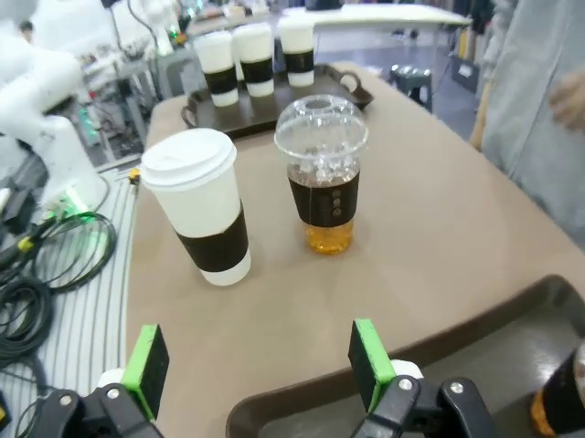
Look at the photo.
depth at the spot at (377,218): 429 millimeters
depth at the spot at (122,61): 2116 millimeters
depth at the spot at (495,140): 525 millimeters
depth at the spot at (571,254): 339 millimeters
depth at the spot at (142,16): 1812 millimeters
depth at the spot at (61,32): 1583 millimeters
